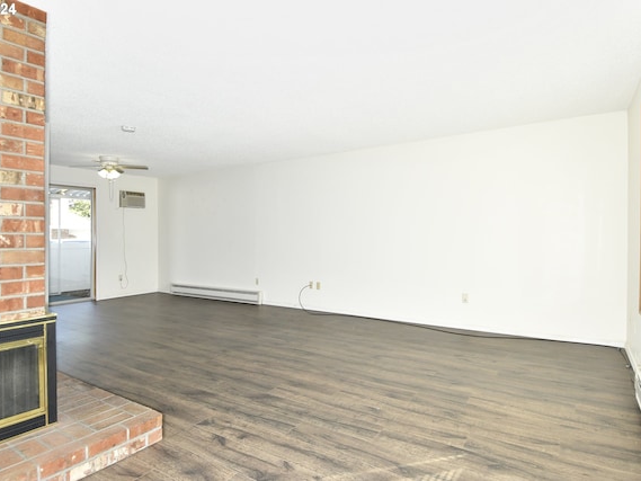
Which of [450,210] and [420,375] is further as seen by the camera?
[450,210]

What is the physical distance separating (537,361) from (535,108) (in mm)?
2425

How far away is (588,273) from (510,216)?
3.21 ft

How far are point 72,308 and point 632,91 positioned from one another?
786 cm

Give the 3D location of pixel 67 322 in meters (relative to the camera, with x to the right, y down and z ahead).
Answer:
(-3.45, 1.12, 5.53)

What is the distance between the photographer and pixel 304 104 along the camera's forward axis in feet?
12.2

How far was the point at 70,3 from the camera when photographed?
212 centimetres

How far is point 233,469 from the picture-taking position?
6.71 feet

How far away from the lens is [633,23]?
233 centimetres

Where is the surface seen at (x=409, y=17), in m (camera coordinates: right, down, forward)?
(0.50, -1.25, 2.25)

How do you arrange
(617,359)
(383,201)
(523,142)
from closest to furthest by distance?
(617,359) < (523,142) < (383,201)

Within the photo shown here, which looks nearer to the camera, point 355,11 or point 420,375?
point 355,11

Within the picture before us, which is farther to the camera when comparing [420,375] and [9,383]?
[420,375]

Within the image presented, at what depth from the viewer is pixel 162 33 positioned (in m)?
2.42

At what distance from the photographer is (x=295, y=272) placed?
255 inches

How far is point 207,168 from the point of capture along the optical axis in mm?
7320

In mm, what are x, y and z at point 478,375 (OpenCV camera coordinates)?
(1324, 1133, 3360)

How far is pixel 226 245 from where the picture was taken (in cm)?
737

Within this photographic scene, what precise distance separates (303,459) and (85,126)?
13.7 feet

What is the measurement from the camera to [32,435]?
209cm

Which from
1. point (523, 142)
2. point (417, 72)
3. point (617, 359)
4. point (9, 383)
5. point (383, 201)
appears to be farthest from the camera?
point (383, 201)

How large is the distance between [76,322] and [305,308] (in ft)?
10.5

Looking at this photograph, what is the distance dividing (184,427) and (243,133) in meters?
3.34
